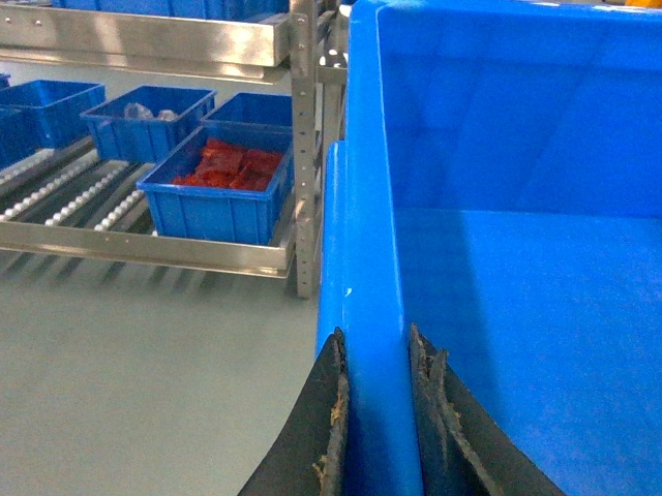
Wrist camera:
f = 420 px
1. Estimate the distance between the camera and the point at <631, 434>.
0.244 m
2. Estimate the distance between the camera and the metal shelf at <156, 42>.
0.781 m
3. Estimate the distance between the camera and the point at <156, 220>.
1.071 m
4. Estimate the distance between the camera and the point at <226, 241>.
1.089 m
